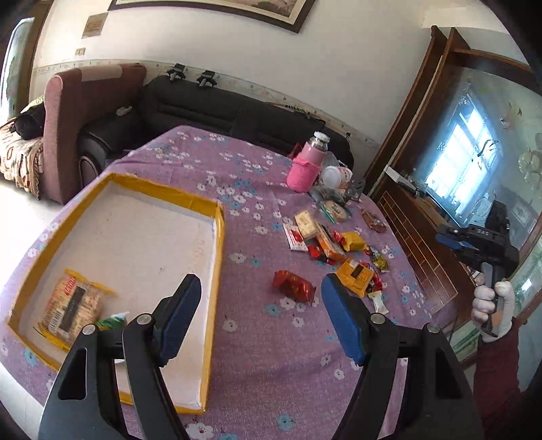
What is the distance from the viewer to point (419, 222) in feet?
3.244

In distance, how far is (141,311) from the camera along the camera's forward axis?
20.2 centimetres

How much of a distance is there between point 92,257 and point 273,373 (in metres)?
0.282

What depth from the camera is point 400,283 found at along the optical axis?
1.470ft

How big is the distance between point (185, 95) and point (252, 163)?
1.120 m

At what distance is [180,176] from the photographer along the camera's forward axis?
0.432 m

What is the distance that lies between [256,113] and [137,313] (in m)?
1.564

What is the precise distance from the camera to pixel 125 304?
197 mm

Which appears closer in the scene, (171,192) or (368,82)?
(171,192)

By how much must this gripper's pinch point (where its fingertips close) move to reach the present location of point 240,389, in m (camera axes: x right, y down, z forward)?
(-0.023, 0.153, 0.047)

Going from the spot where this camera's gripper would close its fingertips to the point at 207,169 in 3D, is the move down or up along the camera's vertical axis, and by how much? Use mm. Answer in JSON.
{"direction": "up", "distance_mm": 171}

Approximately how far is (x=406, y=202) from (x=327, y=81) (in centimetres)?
119.8

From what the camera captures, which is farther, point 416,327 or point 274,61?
point 274,61

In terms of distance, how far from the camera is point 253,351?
0.224 meters

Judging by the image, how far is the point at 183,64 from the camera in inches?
51.87

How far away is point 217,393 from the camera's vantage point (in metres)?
0.166

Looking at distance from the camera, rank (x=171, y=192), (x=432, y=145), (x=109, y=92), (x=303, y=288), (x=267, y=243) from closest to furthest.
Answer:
(x=303, y=288), (x=171, y=192), (x=267, y=243), (x=109, y=92), (x=432, y=145)

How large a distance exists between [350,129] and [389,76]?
73.6 centimetres

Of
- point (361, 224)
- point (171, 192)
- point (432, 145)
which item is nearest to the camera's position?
point (171, 192)

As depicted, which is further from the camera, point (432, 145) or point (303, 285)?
point (432, 145)

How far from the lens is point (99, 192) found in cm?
27.0

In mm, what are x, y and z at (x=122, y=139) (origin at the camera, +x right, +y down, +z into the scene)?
(-908, -542, 1078)

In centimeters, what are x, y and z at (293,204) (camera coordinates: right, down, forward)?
(8.5, -4.5, 53.5)

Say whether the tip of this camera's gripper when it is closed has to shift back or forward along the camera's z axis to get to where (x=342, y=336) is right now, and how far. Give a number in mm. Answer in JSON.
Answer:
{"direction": "back", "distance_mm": 52}

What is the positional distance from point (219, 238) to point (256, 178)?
1.059ft

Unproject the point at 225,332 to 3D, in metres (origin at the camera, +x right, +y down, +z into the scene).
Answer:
(-0.044, 0.138, 0.233)

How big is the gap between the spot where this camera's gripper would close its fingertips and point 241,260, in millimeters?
212
